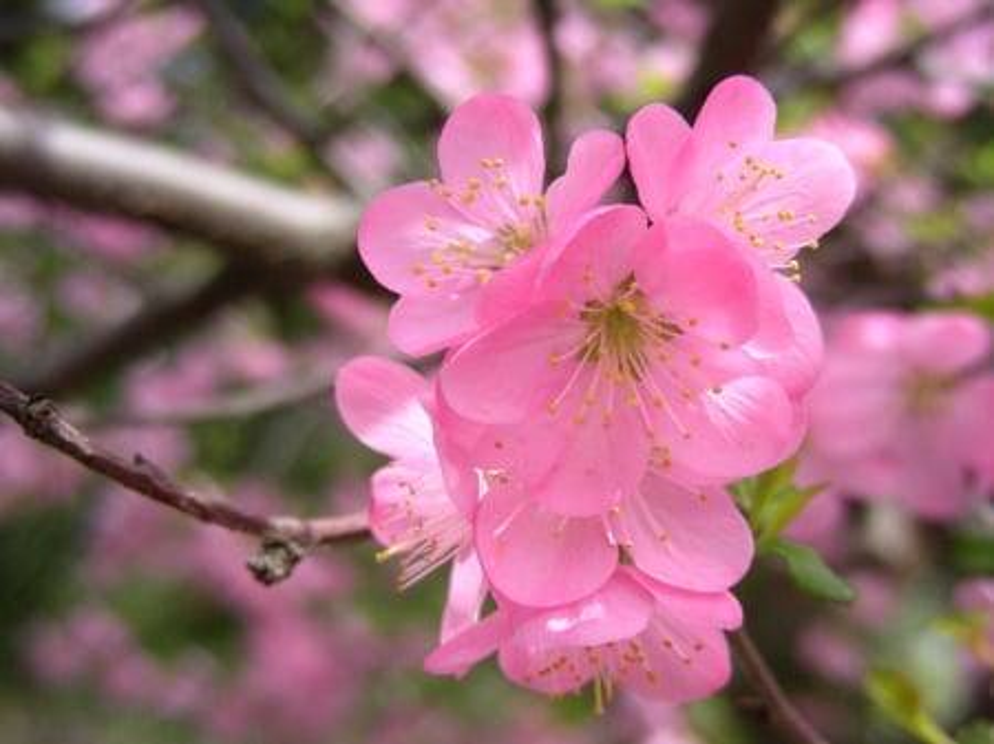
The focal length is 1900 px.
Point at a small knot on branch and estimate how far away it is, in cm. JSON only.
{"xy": [277, 559], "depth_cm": 17.8}
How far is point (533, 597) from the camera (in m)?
0.171
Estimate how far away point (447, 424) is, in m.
0.171
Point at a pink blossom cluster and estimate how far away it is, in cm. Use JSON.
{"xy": [593, 383], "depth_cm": 18.1}
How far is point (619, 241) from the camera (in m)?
0.169
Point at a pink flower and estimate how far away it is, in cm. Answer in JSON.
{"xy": [635, 365], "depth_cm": 18.2}
